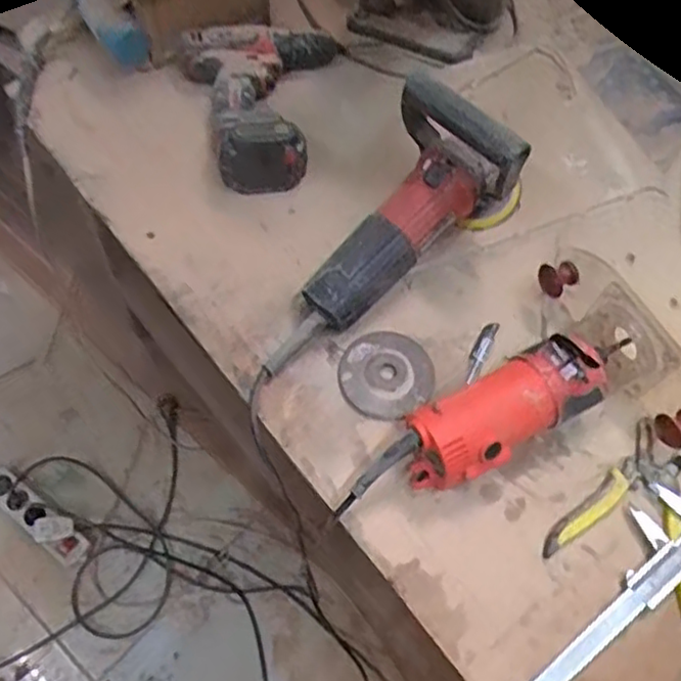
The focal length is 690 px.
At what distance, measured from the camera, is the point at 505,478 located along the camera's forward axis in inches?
24.02

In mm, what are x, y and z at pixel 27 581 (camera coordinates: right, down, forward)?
(-544, 418, 1205)

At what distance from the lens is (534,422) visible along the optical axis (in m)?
0.569

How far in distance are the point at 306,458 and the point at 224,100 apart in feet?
1.238

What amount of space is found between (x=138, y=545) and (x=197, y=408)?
264 mm

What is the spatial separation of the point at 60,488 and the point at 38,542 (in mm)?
160

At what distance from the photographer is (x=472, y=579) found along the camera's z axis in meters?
0.571

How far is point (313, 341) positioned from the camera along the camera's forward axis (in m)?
0.645

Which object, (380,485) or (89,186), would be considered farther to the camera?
(89,186)

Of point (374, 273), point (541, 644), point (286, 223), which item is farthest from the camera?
point (286, 223)

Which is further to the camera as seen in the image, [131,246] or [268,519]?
[268,519]

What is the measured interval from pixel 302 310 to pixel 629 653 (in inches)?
15.55

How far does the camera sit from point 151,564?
1.215m

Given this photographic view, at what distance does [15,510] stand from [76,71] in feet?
2.592

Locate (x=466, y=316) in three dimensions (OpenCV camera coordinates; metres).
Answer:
(0.124, -0.024, 0.683)

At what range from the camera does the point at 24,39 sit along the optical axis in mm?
774

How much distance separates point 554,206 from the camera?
0.738m

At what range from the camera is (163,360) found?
1.487m

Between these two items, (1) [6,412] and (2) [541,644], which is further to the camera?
(1) [6,412]

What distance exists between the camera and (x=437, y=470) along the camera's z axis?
57.2 cm

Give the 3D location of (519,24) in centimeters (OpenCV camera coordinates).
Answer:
(22.1, -38.9, 85.4)

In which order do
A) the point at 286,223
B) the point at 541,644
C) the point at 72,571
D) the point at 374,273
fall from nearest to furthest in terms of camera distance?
the point at 541,644 < the point at 374,273 < the point at 286,223 < the point at 72,571

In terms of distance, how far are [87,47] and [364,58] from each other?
32.2 cm
